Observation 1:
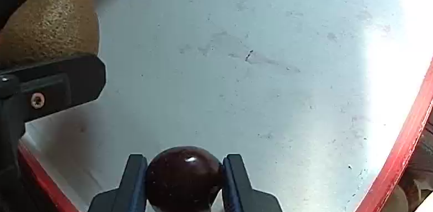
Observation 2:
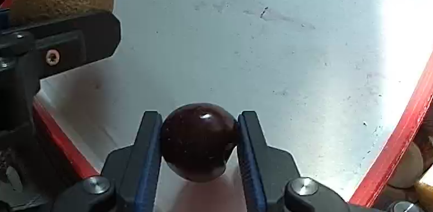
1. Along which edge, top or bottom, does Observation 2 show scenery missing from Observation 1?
bottom
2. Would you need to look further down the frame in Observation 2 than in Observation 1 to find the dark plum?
no
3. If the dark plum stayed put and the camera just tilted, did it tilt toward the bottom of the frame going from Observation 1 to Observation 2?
yes
